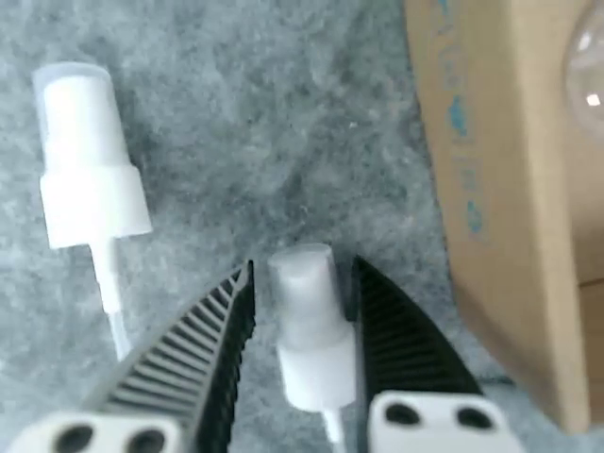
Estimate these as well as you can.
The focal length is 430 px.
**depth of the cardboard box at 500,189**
3.2 inches

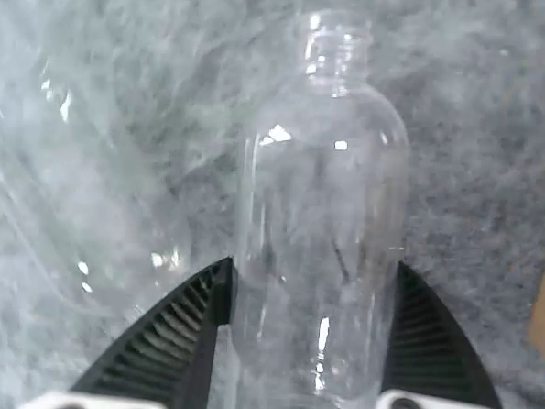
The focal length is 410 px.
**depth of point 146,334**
3.8 inches

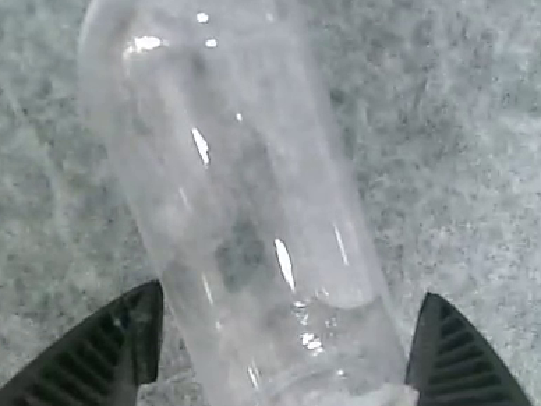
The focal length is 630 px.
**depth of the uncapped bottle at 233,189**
5.4 inches

